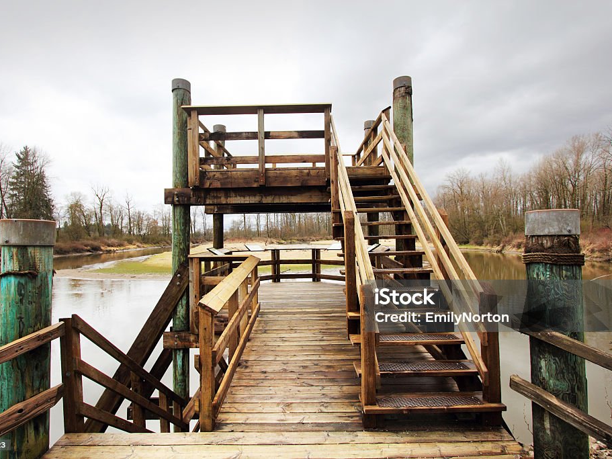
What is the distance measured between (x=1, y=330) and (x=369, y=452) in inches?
111

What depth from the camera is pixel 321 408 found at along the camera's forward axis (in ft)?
9.37

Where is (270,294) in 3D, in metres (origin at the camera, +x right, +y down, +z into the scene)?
(-0.86, 1.55, 7.39)

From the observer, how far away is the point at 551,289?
2.08m

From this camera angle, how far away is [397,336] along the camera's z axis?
320cm

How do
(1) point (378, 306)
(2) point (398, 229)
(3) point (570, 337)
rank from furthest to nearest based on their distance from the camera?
(2) point (398, 229) → (1) point (378, 306) → (3) point (570, 337)

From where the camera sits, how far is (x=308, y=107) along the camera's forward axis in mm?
5815

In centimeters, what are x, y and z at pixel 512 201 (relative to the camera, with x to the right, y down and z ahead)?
(2400, -329, 3684)

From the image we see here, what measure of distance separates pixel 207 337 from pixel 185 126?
455 centimetres

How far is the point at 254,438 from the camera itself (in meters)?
2.43

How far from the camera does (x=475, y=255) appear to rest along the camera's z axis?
98.3 ft

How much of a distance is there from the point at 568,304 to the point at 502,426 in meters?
1.29

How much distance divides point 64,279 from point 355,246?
2515 centimetres

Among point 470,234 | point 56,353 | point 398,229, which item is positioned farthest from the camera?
point 470,234

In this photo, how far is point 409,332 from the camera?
3.60 m

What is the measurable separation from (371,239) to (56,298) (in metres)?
18.2

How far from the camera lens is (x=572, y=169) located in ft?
97.5

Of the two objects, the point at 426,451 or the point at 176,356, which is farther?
the point at 176,356

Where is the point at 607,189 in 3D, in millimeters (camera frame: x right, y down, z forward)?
(22764, -3053, 24164)

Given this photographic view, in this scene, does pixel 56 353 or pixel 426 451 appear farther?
pixel 56 353

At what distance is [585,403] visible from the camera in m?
2.05

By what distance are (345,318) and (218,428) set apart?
3.14 m
